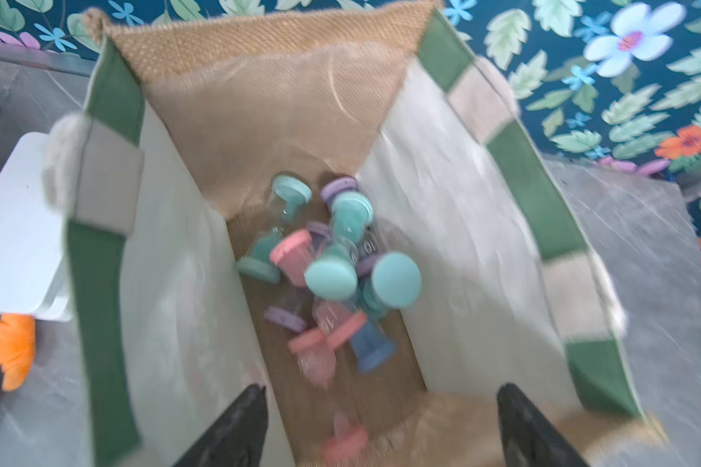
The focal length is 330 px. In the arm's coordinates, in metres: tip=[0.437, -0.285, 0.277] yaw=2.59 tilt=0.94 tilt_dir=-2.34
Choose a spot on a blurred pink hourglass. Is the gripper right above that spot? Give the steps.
Blurred pink hourglass: at (346, 437)
Going straight down, the gripper lands at: (314, 387)
Error right in the image ~ 0.031 m
Error up in the image ~ -0.039 m
Image right, in the arm's axes = (cos(yaw), sin(yaw)) = (cos(2.59), sin(2.59)) = (-0.852, 0.524)
Image up, in the arm's axes = (-sin(yaw), cos(yaw)) = (-0.524, -0.852)
Move = error right * image right + error up * image up = 0.031 * (-0.852, 0.524) + (-0.039) * (-0.524, -0.852) = (-0.006, 0.049) m
Goal = tip + move = (0.437, -0.285) + (-0.006, 0.049) = (0.431, -0.236) m
Length of the move = sqrt((-0.006)**2 + 0.049**2) = 0.049 m
Lined up (within 0.02 m)? 0.049 >= 0.02, so no
